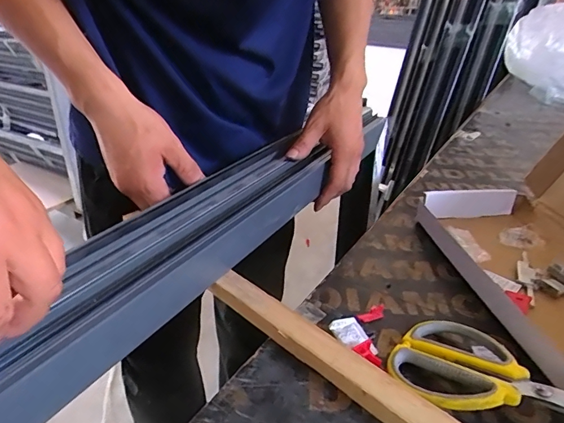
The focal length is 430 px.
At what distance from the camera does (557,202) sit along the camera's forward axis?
57.5 centimetres

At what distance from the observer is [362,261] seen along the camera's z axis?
0.463 m

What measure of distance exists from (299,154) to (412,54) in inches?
39.79

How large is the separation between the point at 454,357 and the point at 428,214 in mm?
224

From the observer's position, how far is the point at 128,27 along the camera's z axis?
0.420m

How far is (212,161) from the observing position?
530 mm

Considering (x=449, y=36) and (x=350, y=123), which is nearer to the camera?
(x=350, y=123)

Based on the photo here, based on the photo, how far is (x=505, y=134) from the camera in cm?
89.1

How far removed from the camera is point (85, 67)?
1.291 ft

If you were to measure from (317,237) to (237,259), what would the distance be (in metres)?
1.499

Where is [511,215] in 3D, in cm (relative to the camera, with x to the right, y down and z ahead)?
(29.4, 0.5, 55.8)

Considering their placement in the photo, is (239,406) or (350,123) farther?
(350,123)

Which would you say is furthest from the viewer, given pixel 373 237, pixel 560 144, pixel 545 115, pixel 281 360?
pixel 545 115

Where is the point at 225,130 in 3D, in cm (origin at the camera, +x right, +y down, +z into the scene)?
(-6.8, -9.8, 51.6)

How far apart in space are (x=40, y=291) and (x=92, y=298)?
61mm

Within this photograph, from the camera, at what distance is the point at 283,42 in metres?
0.503

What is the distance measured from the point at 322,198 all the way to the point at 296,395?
30.0cm

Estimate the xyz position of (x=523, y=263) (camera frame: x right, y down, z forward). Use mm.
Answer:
(251, 54, 453)

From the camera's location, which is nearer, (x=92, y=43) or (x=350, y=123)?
(x=92, y=43)

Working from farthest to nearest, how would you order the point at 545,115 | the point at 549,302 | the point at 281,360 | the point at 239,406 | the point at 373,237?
the point at 545,115 > the point at 373,237 > the point at 549,302 > the point at 281,360 > the point at 239,406

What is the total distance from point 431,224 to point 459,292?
11.0 cm

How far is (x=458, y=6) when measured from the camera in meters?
1.058

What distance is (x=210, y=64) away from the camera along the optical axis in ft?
1.507
